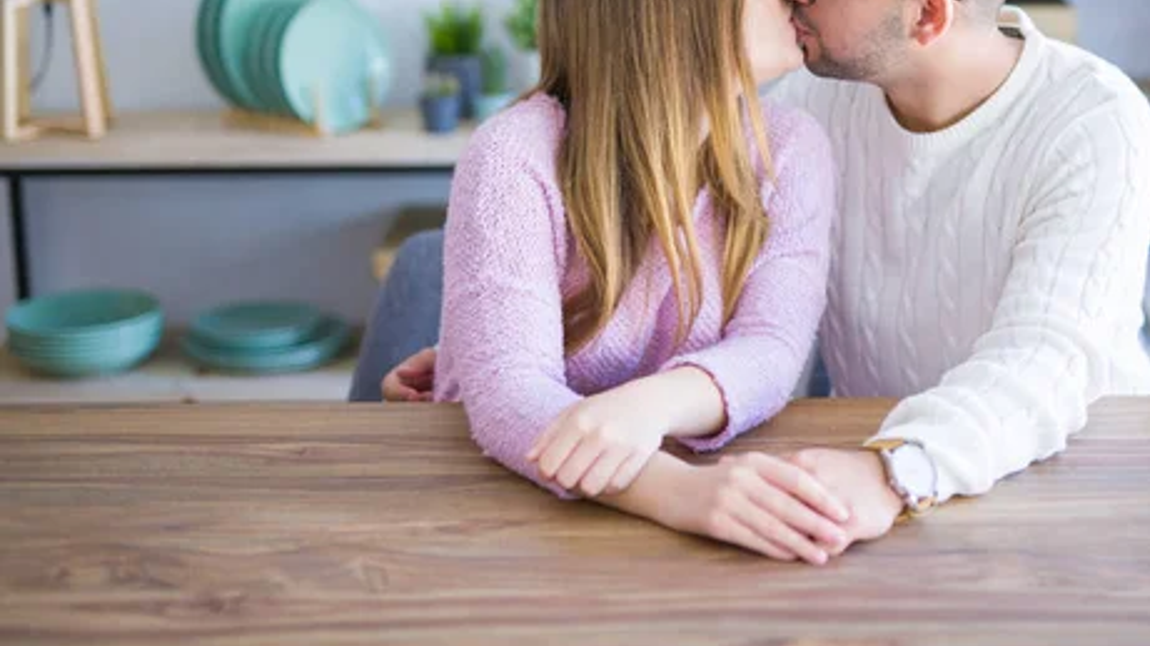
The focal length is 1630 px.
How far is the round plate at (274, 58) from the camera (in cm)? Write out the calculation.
Edge pixels: (288, 0), (284, 115)
Physical span ≈ 21.1 cm
Apparent span = sqrt((288 - 284)^2 + (115 - 0)^2) = 115 px
Distance from the camera = focal length * physical span / apparent span = 1630 * 21.1 / 115 = 299.1 cm
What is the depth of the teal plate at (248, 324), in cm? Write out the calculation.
Edge pixels: (188, 324), (320, 324)
Physical span ≈ 25.2 cm
Apparent span = 320 - 188 = 132 px
Distance from the camera = focal length * physical span / apparent span = 1630 * 25.2 / 132 = 311.2 cm
